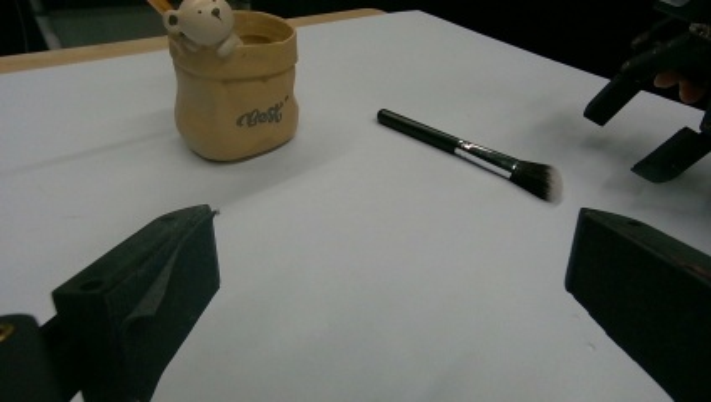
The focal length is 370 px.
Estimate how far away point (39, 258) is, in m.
0.17
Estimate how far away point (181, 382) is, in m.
0.14
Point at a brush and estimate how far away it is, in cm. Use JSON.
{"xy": [534, 176], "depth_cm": 25.5}
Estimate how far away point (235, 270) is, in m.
0.18
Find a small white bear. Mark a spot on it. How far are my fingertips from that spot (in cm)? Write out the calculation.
Where the fingertips would meet: pixel (387, 226), depth ≈ 11.4 cm
Small white bear: pixel (200, 20), depth ≈ 18.2 cm
Ahead = object depth − fingertip depth = 18.2 − 11.4 = 6.8 cm
Right of the fingertips ≈ -8.8 cm
Down from the fingertips ≈ -9.9 cm
Straight-line distance = √(ahead² + right² + down²) = √(6.8² + (-8.8)² + (-9.9)²) = 14.9 cm
